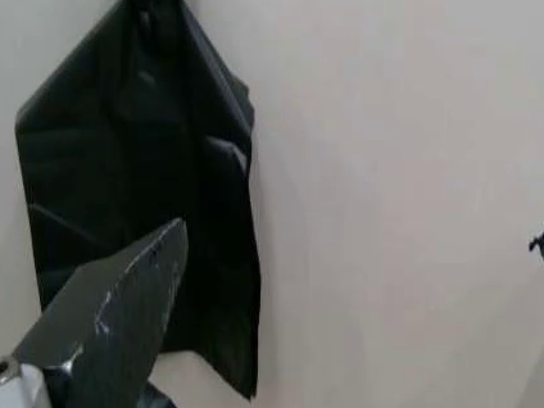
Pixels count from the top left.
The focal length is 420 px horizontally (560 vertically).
- point (448, 14) camera distance: 48 cm.
- point (407, 171)–point (182, 203) distance: 29 cm.
- point (182, 203) depth: 54 cm.
- depth at point (407, 171): 52 cm.
